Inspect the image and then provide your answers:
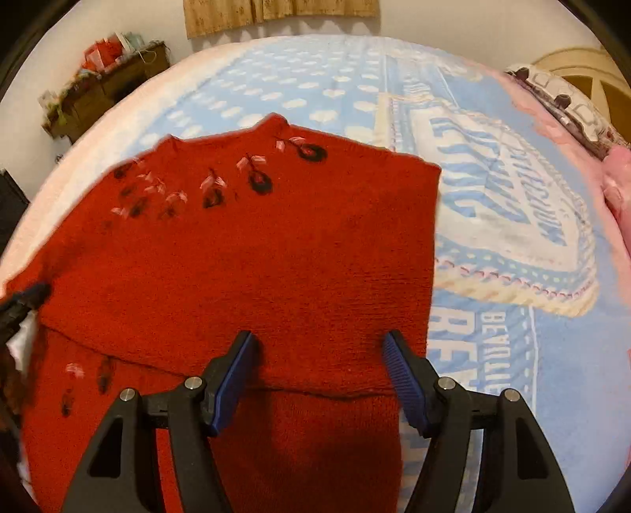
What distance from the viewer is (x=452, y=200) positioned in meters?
0.173

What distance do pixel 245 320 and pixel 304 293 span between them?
35 millimetres

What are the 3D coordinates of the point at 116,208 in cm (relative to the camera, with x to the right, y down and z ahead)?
(-21.8, -6.9, 18.9)

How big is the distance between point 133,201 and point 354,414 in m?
0.266

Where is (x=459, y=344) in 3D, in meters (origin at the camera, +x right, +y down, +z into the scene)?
(0.083, 0.042, 0.121)

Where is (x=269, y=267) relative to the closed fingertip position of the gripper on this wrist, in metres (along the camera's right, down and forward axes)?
(-0.029, -0.039, 0.009)

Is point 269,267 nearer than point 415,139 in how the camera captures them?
Yes

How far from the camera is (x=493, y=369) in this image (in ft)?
0.353

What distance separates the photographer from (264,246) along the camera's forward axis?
14.6cm

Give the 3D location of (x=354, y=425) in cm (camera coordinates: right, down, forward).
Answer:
(1.7, 7.0, 9.5)

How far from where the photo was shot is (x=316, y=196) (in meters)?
0.163

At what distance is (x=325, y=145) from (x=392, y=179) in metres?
0.070

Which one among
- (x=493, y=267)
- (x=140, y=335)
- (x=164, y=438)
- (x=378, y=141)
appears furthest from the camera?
(x=378, y=141)

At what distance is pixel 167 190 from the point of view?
0.625ft

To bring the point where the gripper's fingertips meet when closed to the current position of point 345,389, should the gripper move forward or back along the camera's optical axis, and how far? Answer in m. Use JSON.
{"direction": "back", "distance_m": 0.026}

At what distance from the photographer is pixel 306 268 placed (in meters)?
0.135

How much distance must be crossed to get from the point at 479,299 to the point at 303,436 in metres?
0.133

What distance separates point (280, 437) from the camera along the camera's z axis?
94 mm

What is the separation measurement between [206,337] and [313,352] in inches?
2.34

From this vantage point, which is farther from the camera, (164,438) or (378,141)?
(378,141)

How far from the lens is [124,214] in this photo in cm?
18.3

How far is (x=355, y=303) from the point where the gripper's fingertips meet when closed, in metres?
0.028

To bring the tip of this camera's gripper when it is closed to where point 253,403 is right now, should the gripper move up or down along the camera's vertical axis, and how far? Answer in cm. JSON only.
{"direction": "down", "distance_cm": 2.7}

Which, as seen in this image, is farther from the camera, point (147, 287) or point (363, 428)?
point (147, 287)

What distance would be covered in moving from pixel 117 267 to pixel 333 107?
11.03 inches

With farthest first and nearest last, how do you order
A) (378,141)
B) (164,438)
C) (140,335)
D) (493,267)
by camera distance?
(378,141)
(493,267)
(140,335)
(164,438)

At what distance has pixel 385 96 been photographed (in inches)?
10.17
